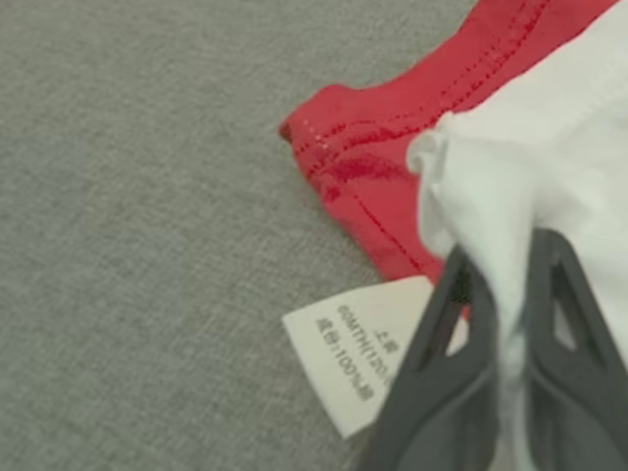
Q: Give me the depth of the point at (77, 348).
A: 18.6cm
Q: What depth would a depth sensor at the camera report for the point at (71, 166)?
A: 23.1cm
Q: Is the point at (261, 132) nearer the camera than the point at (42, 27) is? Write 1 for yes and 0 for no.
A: 1
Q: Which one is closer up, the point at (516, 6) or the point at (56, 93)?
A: the point at (516, 6)
